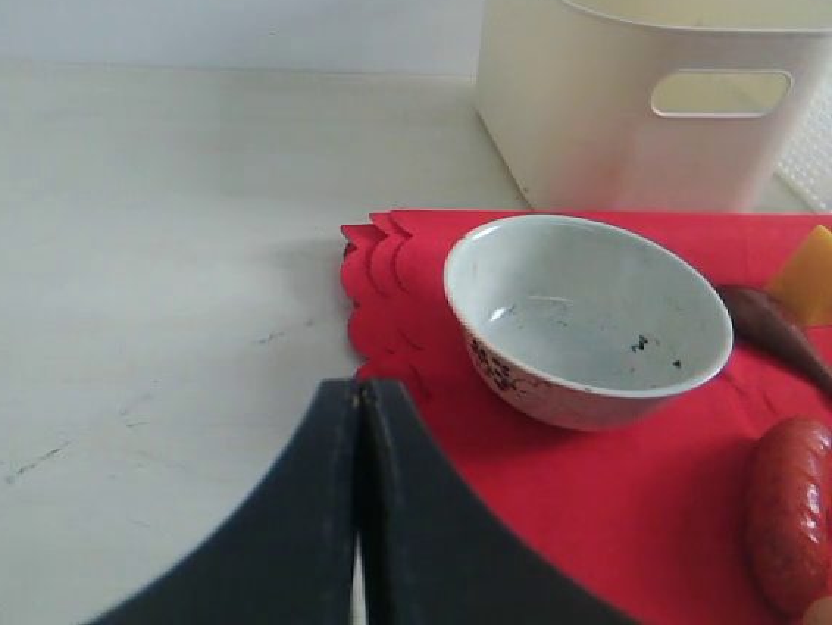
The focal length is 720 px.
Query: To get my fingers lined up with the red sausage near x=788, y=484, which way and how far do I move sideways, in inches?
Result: Seen from the wrist camera, the red sausage near x=788, y=484 is offset from the fingertips by 6.4 inches right.
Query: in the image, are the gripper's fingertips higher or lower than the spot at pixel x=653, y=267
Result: In the image, the gripper's fingertips appear lower than the spot at pixel x=653, y=267.
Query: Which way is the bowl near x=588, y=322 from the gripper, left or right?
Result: In the photo, the bowl near x=588, y=322 is found to the right of the gripper.
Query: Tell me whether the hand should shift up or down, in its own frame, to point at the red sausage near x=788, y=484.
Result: For pointing at the red sausage near x=788, y=484, the required vertical shift in the gripper frame is down.
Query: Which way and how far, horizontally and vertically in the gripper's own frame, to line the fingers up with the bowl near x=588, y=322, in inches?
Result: To center the bowl near x=588, y=322 on the tool axis, the gripper moves 4.5 inches right and 3.9 inches down.
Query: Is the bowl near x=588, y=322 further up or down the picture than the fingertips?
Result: The bowl near x=588, y=322 is further up in the picture.
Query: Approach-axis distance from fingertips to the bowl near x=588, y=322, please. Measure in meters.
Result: Along the tool axis, the bowl near x=588, y=322 sits beyond the tool tip by 0.231 meters.
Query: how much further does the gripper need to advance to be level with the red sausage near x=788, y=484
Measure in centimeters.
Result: The approach depth from the fingertips to the red sausage near x=788, y=484 is about 12.7 centimeters.
